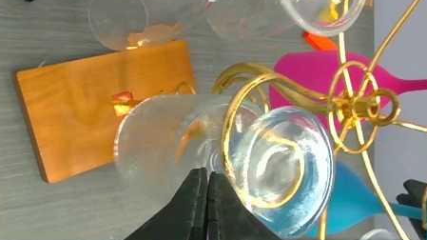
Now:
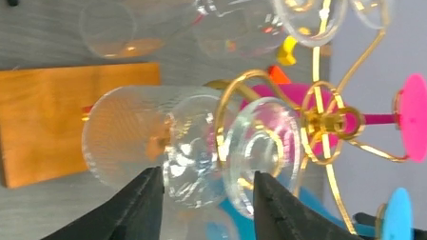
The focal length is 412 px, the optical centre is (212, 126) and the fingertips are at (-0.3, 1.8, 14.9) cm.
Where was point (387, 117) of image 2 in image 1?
out of view
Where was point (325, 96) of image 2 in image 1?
[356, 78]
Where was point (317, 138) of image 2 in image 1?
[348, 125]
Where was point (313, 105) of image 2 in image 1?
[342, 89]
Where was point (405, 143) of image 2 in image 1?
out of view
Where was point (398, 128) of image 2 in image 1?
out of view
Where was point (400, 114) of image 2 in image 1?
out of view
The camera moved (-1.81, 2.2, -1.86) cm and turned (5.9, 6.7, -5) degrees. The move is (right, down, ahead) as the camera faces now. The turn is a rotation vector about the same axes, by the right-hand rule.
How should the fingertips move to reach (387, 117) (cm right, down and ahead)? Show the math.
In image 1: out of view, so can't triangulate
Estimated depth ≈ 35.6 cm
Right of the camera = (x − centre x) × depth ÷ focal length = (387 − 212) × 35.6 ÷ 412 = 15.1 cm
Down from the camera = (y − centre y) × depth ÷ focal length = (117 − 126) × 35.6 ÷ 412 = -0.8 cm
Offset = (right, down, depth) − fingertips = (15.1, -0.8, 35.6) − (-0.3, 1.8, 14.9) = (15.4, -2.6, 20.7) cm
Between the fingers? no
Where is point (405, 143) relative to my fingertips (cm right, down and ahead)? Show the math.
In image 1: out of view, so can't triangulate
Estimated depth ≈ 33.0 cm
Right of the camera = (x − centre x) × depth ÷ focal length = (405 − 212) × 33.0 ÷ 412 = 15.5 cm
Down from the camera = (y − centre y) × depth ÷ focal length = (143 − 126) × 33.0 ÷ 412 = 1.4 cm
Offset = (right, down, depth) − fingertips = (15.5, 1.4, 33.0) − (-0.3, 1.8, 14.9) = (15.8, -0.4, 18.1) cm
Between the fingers? no
